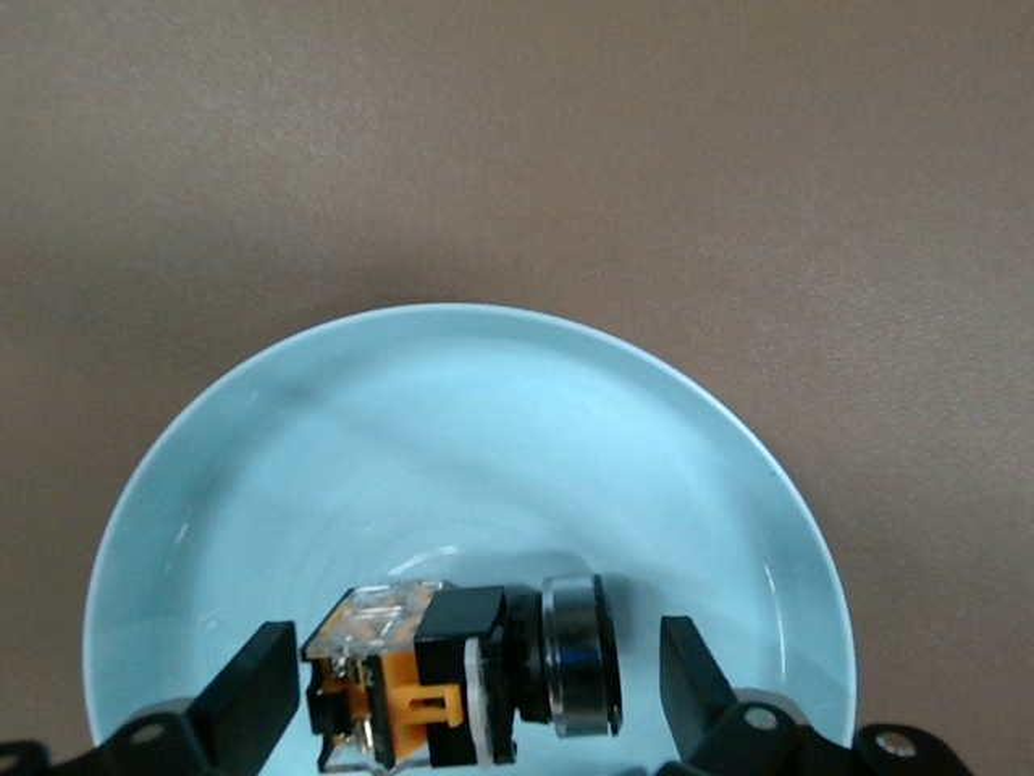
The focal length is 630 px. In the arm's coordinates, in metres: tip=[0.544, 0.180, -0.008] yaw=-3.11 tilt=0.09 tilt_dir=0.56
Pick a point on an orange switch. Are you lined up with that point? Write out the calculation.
Orange switch: pixel (461, 673)
Spot straight below the gripper: (483, 632)
Error right in the image: about 0.001 m
Error up in the image: about 0.009 m, after correcting for the viewing angle (in raw pixels, the point is below the landing spot)
Image right, in the arm's axes = (cos(yaw), sin(yaw)) = (cos(-3.11), sin(-3.11)) = (-1.000, -0.032)
Image up, in the arm's axes = (-sin(yaw), cos(yaw)) = (0.032, -1.000)
Move = error right * image right + error up * image up = 0.001 * (-1.000, -0.032) + 0.009 * (0.032, -1.000) = (-0.001, -0.009) m
Goal = tip + move = (0.544, 0.180) + (-0.001, -0.009) = (0.543, 0.171) m
Length of the move = sqrt((-0.001)^2 + (-0.009)^2) = 0.009 m
Lined up (within 0.02 m)? 0.009 < 0.02, so yes
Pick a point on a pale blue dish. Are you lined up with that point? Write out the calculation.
Pale blue dish: pixel (243, 484)
Spot straight below the gripper: (483, 632)
Error right in the image: about -0.061 m
Error up in the image: about 0.040 m
Image right, in the arm's axes = (cos(yaw), sin(yaw)) = (cos(-3.11), sin(-3.11)) = (-1.000, -0.032)
Image up, in the arm's axes = (-sin(yaw), cos(yaw)) = (0.032, -1.000)
Move = error right * image right + error up * image up = -0.061 * (-1.000, -0.032) + 0.040 * (0.032, -1.000) = (0.062, -0.038) m
Goal = tip + move = (0.544, 0.180) + (0.062, -0.038) = (0.606, 0.142) m
Length of the move = sqrt(0.062^2 + (-0.038)^2) = 0.073 m
Lined up (within 0.02 m)? 0.073 >= 0.02, so no
